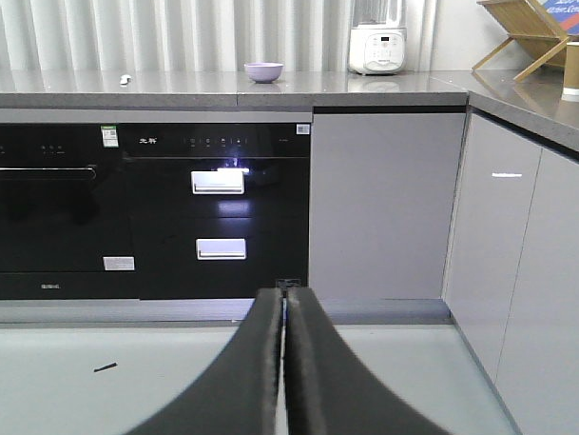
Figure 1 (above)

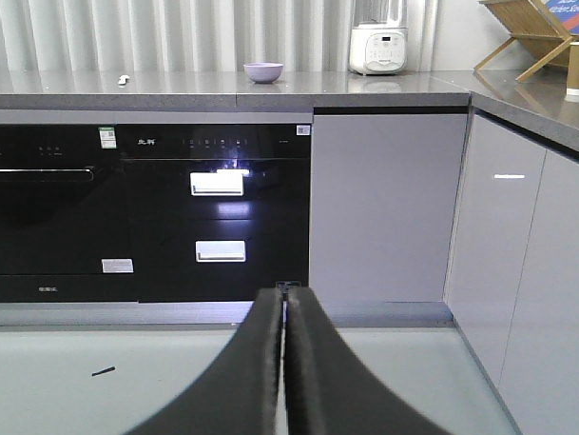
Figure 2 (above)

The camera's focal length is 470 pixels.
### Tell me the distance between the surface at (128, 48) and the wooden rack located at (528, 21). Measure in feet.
Going straight from the surface at (128, 48) to the wooden rack located at (528, 21) covers 4.9 ft.

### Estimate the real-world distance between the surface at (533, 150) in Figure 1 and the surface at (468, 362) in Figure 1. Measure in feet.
As the crow flies, the surface at (533, 150) in Figure 1 to the surface at (468, 362) in Figure 1 is 2.5 ft.

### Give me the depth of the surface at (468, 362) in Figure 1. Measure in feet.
In camera coordinates, the surface at (468, 362) in Figure 1 has a depth of 5.0 ft.

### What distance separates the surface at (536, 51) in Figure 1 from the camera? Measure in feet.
The distance between the lens and the surface at (536, 51) in Figure 1 is 5.8 ft.

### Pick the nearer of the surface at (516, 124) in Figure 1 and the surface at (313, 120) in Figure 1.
Comparing the surface at (516, 124) in Figure 1 with the surface at (313, 120) in Figure 1, the nearer to the camera is the surface at (516, 124) in Figure 1.

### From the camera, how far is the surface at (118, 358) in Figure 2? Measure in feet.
The camera is separated from the surface at (118, 358) in Figure 2 by 5.1 ft.

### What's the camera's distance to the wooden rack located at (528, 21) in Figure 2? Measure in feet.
The camera is separated from the wooden rack located at (528, 21) in Figure 2 by 5.2 ft.

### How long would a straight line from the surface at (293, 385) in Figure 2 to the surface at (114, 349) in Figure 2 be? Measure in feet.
The real-world distance between the surface at (293, 385) in Figure 2 and the surface at (114, 349) in Figure 2 is approximately 5.4 ft.

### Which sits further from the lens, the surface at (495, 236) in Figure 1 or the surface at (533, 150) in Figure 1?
Of the two, the surface at (533, 150) in Figure 1 and the surface at (495, 236) in Figure 1, the farther is the surface at (495, 236) in Figure 1.

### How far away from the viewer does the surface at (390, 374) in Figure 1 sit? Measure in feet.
The surface at (390, 374) in Figure 1 is at a depth of 4.8 ft.

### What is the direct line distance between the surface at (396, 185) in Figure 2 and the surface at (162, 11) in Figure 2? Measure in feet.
The surface at (396, 185) in Figure 2 and the surface at (162, 11) in Figure 2 are 3.8 ft apart.

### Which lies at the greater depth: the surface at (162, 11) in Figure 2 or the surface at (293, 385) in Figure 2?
Between the surface at (293, 385) in Figure 2 and the surface at (162, 11) in Figure 2, the one that lies farther from the camera is the surface at (162, 11) in Figure 2.

